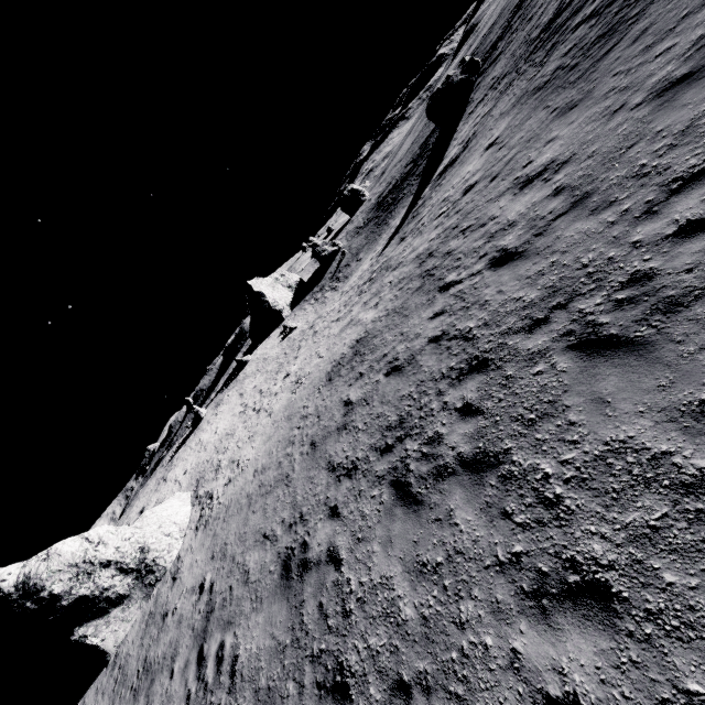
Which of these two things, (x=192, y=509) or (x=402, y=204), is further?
(x=402, y=204)

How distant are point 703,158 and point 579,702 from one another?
7.10 m

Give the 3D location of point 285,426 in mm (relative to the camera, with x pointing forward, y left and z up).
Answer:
(16391, 3099, -3457)

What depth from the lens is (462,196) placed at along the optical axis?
15312 mm

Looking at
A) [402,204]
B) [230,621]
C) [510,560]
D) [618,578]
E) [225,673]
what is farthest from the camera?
[402,204]

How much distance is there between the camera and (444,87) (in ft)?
111

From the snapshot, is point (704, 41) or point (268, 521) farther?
point (268, 521)

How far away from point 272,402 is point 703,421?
21.1 metres

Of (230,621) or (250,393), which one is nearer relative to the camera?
(230,621)

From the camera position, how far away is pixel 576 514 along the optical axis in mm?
4004

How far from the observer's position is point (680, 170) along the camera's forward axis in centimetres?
548

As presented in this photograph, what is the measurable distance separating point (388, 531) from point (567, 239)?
21.6ft

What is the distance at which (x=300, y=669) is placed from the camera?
247 inches

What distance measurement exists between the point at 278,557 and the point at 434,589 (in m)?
5.72

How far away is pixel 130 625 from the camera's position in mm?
14867

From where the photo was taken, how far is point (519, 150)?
12.0m

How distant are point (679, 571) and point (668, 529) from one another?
35cm

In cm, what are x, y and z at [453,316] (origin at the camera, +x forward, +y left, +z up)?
(911, -260, 93)

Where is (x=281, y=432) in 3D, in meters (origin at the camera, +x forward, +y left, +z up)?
(16.39, 3.30, -3.71)

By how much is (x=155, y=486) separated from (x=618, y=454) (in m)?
37.8

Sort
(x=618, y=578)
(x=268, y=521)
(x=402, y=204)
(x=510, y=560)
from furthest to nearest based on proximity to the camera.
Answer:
1. (x=402, y=204)
2. (x=268, y=521)
3. (x=510, y=560)
4. (x=618, y=578)

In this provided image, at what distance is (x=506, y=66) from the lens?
80.3ft

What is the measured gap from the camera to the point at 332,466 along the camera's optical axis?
989cm
